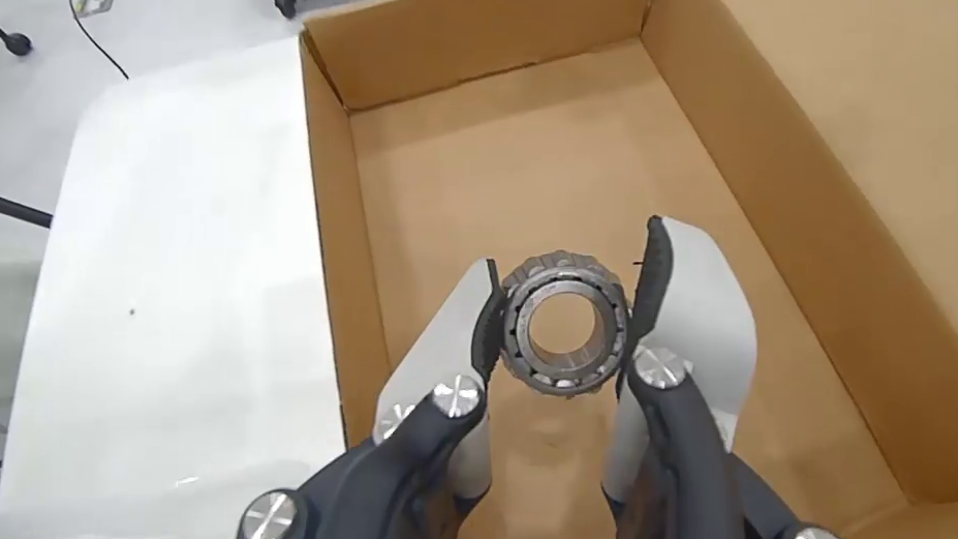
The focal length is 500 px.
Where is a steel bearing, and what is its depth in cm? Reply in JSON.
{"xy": [558, 380], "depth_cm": 12.1}
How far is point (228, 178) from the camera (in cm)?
30.4
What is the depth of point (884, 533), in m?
0.17
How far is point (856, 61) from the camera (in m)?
0.21
